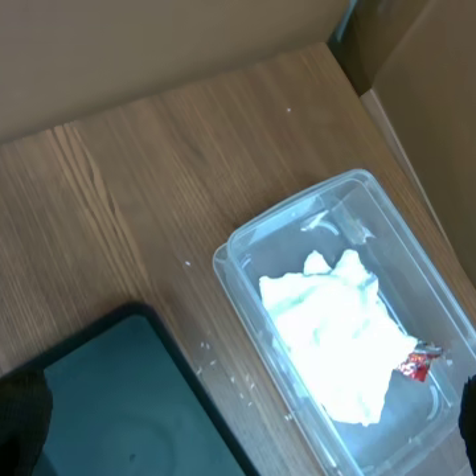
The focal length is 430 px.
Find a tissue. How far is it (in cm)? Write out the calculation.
Location: (329, 324)
Opposite edges: (304, 271), (384, 400)
Size in pixels = sqrt((384 - 304)**2 + (400 - 271)**2) = 152 px
Physical size ~ 17.1 cm
Depth = focal length * physical size / size in pixels = 430 * 17.1 / 152 = 48.4 cm
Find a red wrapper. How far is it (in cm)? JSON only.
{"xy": [415, 361], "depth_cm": 49.1}
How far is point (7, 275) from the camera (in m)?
0.449
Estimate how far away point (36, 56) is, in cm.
40.3
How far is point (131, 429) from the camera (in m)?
0.433
